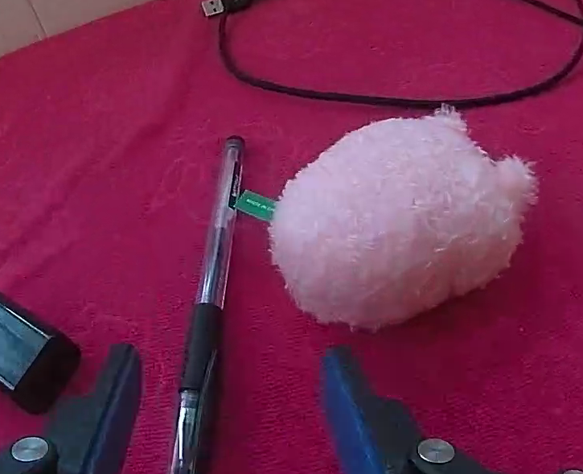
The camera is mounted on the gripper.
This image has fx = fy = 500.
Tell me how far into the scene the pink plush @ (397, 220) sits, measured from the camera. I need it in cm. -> 12.7 cm
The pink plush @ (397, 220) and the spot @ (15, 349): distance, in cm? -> 12.8 cm
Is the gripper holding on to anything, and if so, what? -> Nothing
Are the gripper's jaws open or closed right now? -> The gripper's jaws are open.
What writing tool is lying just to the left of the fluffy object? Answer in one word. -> Pen
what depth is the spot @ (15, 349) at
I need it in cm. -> 14.5 cm
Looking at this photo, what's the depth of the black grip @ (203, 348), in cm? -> 14.8 cm
